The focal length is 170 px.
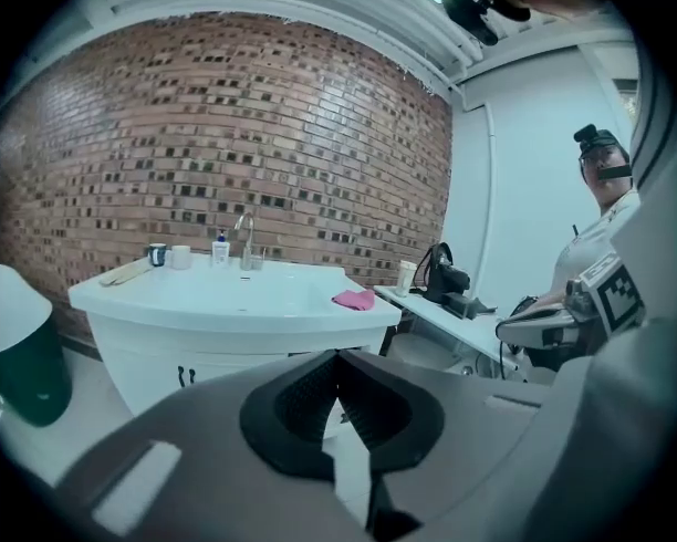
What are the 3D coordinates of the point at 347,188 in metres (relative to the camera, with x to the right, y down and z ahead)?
(0.054, -0.473, 0.897)

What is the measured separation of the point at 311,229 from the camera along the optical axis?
34.58 inches

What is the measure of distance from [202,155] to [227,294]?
702 millimetres

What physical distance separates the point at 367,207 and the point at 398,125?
0.678 m

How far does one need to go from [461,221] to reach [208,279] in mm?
1654

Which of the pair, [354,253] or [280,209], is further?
[354,253]

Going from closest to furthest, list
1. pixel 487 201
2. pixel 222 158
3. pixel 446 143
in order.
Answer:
pixel 222 158, pixel 487 201, pixel 446 143

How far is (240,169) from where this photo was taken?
0.663 metres

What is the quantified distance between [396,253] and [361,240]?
0.317 metres

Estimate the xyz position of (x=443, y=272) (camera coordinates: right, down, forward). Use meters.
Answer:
(0.580, 0.008, 0.837)

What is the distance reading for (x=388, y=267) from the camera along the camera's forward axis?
1.155 meters

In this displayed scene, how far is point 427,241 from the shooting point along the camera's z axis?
4.139 feet

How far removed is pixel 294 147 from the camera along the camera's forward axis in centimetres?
73.1

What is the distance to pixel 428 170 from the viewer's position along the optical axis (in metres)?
1.099

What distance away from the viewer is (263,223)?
0.775 m

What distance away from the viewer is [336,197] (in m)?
0.887

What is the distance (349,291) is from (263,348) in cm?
40.6

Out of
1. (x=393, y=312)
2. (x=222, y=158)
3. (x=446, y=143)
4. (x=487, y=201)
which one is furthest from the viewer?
(x=446, y=143)

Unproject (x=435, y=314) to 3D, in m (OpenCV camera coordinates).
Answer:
(0.463, 0.209, 0.719)

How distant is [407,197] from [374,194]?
0.289m

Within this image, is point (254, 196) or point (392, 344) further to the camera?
point (392, 344)

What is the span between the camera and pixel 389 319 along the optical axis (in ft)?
1.728

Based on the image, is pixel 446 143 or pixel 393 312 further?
pixel 446 143
